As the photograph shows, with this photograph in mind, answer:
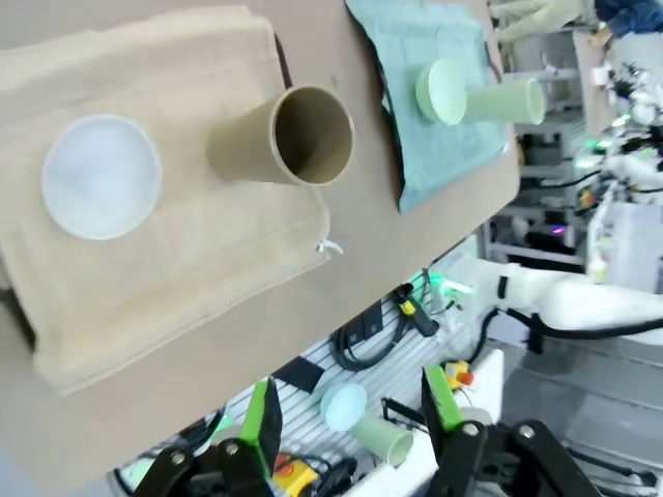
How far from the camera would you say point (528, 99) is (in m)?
0.55

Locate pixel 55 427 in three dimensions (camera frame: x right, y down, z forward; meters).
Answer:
(-0.321, 0.202, 0.329)

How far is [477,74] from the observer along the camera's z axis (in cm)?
68.3

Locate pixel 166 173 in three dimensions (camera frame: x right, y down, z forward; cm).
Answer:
(-17.5, -9.1, 37.9)

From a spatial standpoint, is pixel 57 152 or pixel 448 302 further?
pixel 448 302

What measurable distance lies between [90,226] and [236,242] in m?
0.18

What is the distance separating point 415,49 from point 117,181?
1.758 feet

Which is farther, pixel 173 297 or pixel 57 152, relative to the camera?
pixel 173 297

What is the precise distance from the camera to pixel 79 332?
0.34 metres

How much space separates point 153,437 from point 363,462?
731 mm

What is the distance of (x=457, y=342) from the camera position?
1.14 meters

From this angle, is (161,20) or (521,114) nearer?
(161,20)

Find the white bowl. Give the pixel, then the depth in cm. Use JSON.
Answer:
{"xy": [102, 176], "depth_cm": 32.3}

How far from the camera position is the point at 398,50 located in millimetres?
565

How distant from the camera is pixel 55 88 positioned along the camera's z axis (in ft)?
0.88

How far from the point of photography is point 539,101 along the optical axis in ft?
1.84

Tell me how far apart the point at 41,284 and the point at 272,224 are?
0.30m

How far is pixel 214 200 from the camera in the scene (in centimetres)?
42.8
